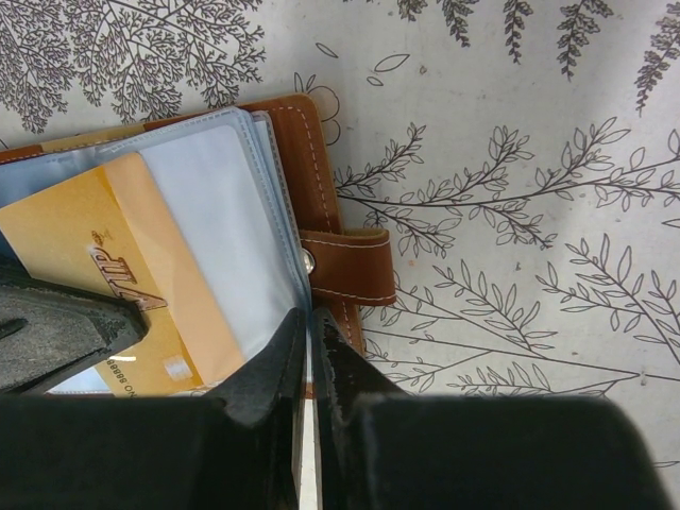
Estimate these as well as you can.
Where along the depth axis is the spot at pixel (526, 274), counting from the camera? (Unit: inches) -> It's about 5 inches away.
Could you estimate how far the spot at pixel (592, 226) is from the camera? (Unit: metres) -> It's about 0.12 metres away.
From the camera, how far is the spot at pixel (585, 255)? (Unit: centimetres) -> About 13 centimetres from the camera.
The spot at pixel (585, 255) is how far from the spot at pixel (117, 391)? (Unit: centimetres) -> ~17 centimetres
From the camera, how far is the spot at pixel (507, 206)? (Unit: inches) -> Its depth is about 5 inches.
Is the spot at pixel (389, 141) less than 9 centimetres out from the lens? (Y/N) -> N
